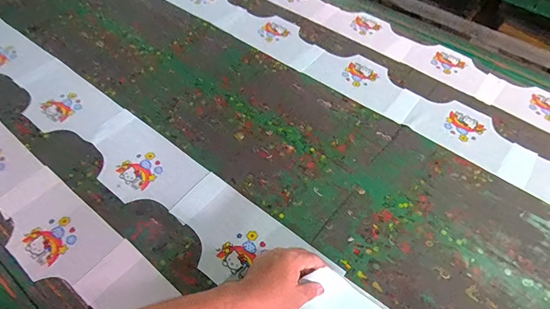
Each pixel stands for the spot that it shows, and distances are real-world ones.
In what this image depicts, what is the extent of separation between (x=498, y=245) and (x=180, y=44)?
0.809m

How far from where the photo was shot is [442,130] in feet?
2.587

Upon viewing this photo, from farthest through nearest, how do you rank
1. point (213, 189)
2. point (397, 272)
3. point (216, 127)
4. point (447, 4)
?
point (447, 4)
point (216, 127)
point (213, 189)
point (397, 272)

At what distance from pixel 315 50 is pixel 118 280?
704 millimetres

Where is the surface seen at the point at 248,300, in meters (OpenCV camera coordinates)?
(-0.036, 0.198, 0.478)

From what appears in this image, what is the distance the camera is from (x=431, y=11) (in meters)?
1.058

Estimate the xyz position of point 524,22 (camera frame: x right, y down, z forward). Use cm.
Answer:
(93.5, -49.6, 139.2)

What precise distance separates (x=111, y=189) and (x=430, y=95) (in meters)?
0.732

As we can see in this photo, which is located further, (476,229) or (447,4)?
(447,4)

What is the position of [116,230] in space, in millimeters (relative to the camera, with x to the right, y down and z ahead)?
(-277, 134, 606)

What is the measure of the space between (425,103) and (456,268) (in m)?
0.385

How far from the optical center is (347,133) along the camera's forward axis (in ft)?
2.544

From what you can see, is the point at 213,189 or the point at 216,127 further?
the point at 216,127

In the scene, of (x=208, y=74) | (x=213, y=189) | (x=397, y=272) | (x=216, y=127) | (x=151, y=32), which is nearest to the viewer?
(x=397, y=272)

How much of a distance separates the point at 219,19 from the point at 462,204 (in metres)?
0.768

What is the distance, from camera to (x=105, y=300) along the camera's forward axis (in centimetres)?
54.7

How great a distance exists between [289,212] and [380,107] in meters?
0.343

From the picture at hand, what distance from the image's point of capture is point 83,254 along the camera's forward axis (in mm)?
575

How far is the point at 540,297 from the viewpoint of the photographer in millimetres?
595

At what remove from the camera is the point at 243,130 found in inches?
30.03

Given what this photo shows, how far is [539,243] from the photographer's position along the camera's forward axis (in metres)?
0.653

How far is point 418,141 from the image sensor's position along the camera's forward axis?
77.3 cm

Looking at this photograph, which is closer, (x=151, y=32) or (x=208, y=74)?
(x=208, y=74)
